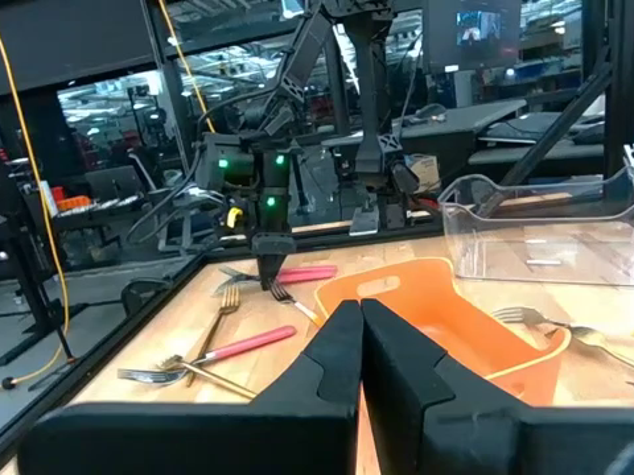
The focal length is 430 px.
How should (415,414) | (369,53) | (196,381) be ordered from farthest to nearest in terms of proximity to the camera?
(369,53) > (196,381) > (415,414)

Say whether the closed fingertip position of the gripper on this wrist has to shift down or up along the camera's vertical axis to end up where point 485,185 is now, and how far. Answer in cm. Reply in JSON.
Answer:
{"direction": "up", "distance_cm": 9.8}

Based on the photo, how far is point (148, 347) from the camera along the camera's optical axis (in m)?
0.523

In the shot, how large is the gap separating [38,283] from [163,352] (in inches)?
104.58

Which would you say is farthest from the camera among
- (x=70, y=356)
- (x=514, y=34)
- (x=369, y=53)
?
(x=70, y=356)

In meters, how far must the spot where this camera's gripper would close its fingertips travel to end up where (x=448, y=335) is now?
0.345

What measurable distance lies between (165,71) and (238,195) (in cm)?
304.9

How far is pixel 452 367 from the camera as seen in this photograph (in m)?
0.069

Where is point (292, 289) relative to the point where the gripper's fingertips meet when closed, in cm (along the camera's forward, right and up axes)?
(51.4, -4.6, -5.6)

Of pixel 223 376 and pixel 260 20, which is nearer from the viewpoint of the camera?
pixel 223 376

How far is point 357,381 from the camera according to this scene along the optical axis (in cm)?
6.4

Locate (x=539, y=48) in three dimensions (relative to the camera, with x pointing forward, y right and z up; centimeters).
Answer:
(305.2, 159.2, 135.7)

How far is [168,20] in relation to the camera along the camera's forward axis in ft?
10.023

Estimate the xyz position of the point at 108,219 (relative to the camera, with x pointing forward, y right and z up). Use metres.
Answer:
(2.185, -1.068, 0.091)

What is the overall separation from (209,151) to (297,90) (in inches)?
5.74

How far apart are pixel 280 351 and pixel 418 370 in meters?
0.409

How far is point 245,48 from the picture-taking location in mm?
3345

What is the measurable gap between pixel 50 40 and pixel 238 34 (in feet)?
4.451

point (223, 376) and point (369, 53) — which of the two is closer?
point (223, 376)

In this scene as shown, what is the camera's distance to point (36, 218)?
7.393 ft

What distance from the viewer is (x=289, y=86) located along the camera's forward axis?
1.888 feet

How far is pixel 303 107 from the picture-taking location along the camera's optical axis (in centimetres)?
58.0

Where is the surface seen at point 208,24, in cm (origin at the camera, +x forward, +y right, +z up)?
(329.1, -84.0, 164.2)

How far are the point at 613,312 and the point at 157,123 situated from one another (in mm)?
3471

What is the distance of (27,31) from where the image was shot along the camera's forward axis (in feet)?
10.109

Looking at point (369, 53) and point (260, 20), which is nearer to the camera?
point (369, 53)

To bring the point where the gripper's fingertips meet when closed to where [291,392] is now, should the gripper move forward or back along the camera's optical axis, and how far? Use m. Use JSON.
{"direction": "back", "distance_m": 0.049}
